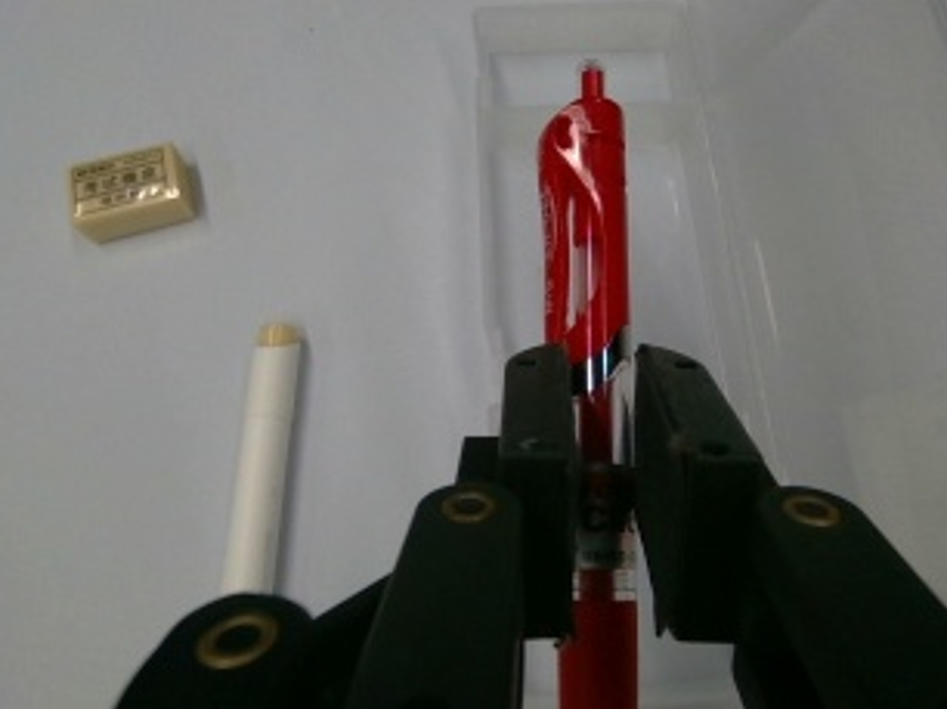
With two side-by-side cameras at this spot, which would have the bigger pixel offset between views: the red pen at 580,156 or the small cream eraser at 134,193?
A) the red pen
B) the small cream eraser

A) the red pen

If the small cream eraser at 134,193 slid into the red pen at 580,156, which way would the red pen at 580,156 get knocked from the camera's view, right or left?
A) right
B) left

A) right

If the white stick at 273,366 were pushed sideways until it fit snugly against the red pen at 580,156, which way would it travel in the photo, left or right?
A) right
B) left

A) right

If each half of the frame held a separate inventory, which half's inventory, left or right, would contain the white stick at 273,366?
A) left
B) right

A) left

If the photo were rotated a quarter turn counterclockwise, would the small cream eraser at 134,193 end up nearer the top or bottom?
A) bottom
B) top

A) bottom

